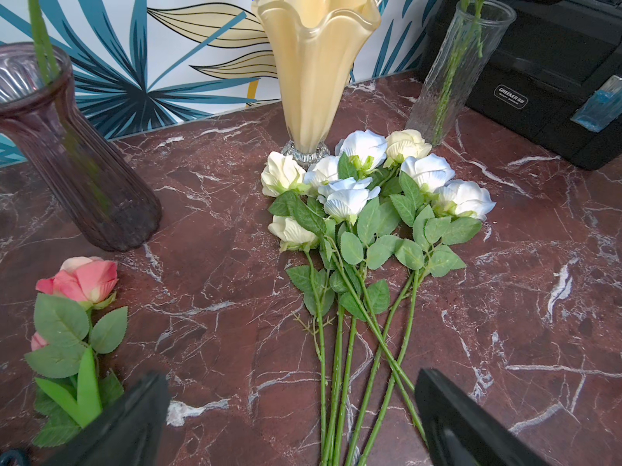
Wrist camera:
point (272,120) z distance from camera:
53 centimetres
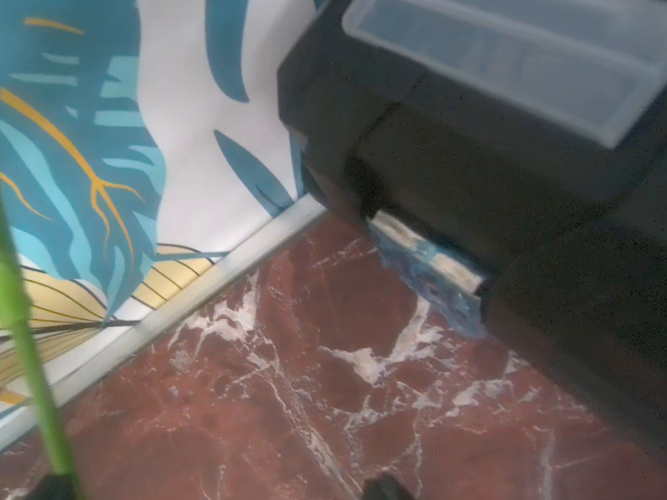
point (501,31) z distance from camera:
13 centimetres
